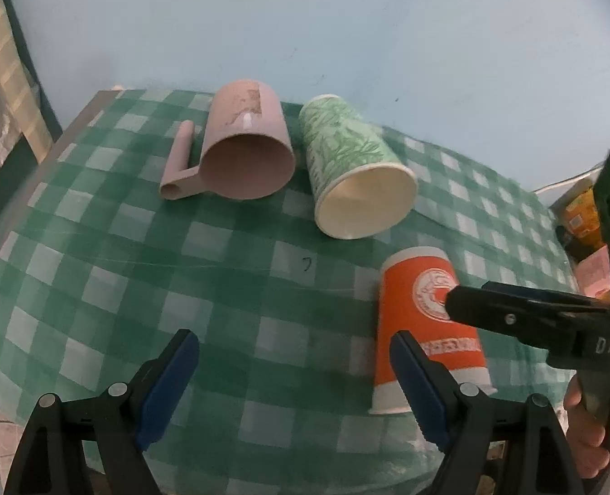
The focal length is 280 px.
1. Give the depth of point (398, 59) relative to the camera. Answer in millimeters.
Approx. 267 mm.
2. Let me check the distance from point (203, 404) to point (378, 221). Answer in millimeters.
Approx. 201 mm.
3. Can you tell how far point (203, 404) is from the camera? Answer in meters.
Approx. 0.153 m.
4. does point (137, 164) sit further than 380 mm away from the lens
No.
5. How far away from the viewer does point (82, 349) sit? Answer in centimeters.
Approx. 14.2 cm.
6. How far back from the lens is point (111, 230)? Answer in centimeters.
Approx. 18.9 cm.
